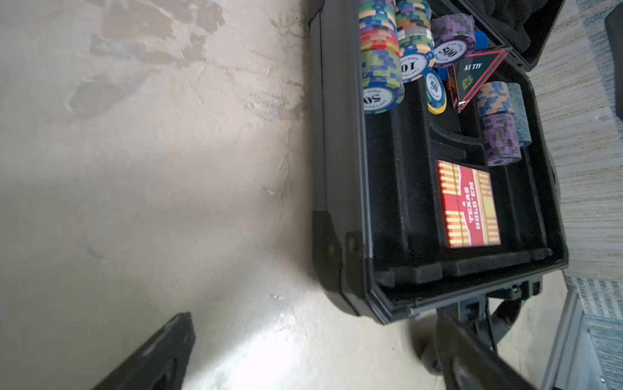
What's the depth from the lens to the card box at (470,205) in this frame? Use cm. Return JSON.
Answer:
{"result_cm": 22.2}
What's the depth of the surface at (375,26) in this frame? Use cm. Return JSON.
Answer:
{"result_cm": 15.9}
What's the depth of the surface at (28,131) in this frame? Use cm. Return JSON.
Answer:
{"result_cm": 9.3}
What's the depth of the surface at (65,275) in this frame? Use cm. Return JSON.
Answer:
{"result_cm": 9.3}
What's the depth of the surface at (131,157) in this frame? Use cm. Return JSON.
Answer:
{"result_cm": 10.9}
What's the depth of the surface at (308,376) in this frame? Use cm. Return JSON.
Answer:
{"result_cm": 14.3}
